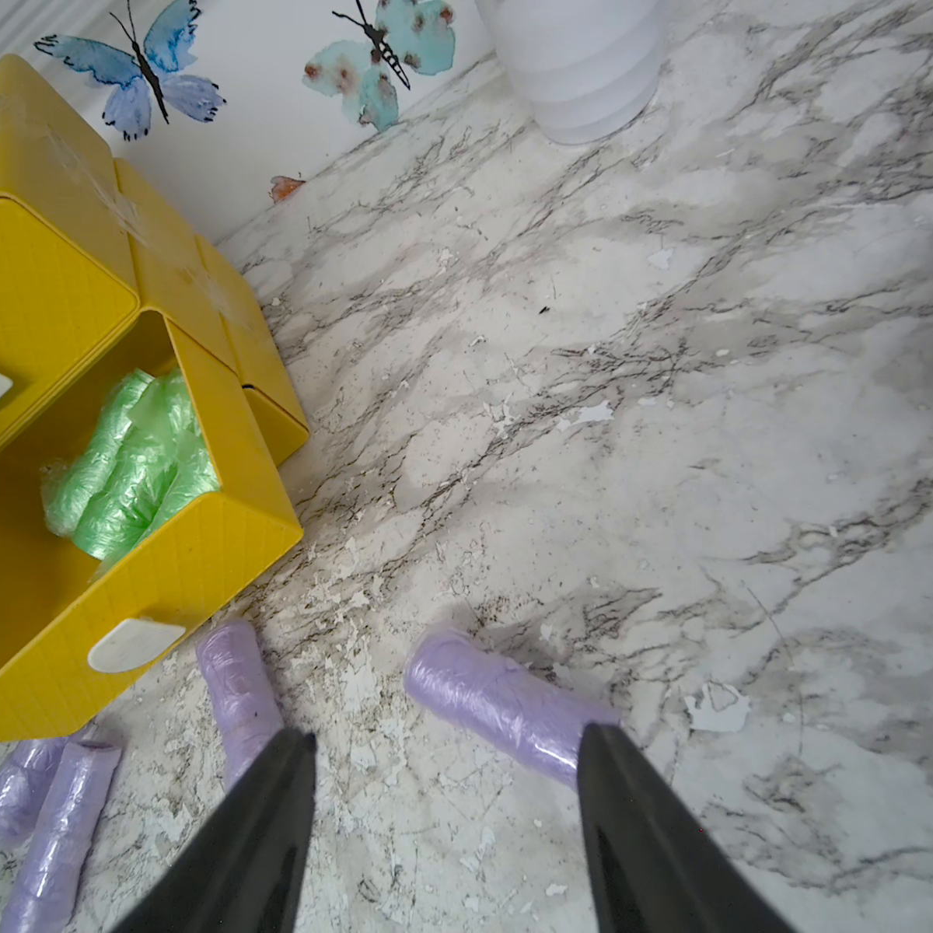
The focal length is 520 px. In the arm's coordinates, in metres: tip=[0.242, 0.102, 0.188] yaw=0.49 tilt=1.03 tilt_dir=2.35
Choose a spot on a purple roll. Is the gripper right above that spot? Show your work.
Purple roll: pixel (472, 685)
Where the gripper would land: (606, 766)
Offset right in the image ≈ -0.051 m
Offset up in the image ≈ 0.032 m
Image right, in the arm's axes = (cos(yaw), sin(yaw)) = (cos(0.49), sin(0.49)) = (0.882, 0.471)
Image up, in the arm's axes = (-sin(yaw), cos(yaw)) = (-0.471, 0.882)
Move = offset right × image right + offset up × image up = -0.051 × (0.882, 0.471) + 0.032 × (-0.471, 0.882) = (-0.060, 0.004) m
Goal = tip + move = (0.242, 0.102) + (-0.060, 0.004) = (0.182, 0.106) m
Length of the move = √((-0.060)² + 0.004²) = 0.060 m
Lined up (within 0.02 m)? 0.060 ≥ 0.02, so no
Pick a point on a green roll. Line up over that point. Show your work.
Green roll: pixel (78, 483)
Where the gripper would land: (606, 766)
Offset right in the image ≈ -0.263 m
Offset up in the image ≈ 0.134 m
Image right, in the arm's axes = (cos(yaw), sin(yaw)) = (cos(0.49), sin(0.49)) = (0.882, 0.471)
Image up, in the arm's axes = (-sin(yaw), cos(yaw)) = (-0.471, 0.882)
Move = offset right × image right + offset up × image up = -0.263 × (0.882, 0.471) + 0.134 × (-0.471, 0.882) = (-0.295, -0.006) m
Goal = tip + move = (0.242, 0.102) + (-0.295, -0.006) = (-0.053, 0.096) m
Length of the move = √((-0.295)² + (-0.006)²) = 0.295 m
Lined up before the move (within 0.02 m)? 0.295 ≥ 0.02, so no
